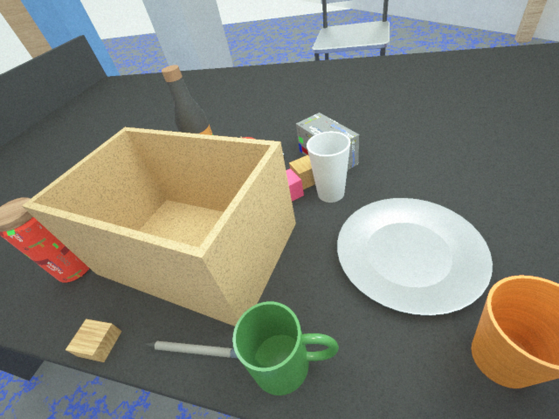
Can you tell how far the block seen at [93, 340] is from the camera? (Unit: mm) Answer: Its depth is about 402 millimeters.
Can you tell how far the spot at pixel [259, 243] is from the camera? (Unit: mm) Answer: Its depth is about 403 millimeters.
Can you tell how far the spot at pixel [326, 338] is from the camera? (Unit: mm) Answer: Its depth is about 309 millimeters.
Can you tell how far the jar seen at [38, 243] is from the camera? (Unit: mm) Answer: Its depth is about 446 millimeters.
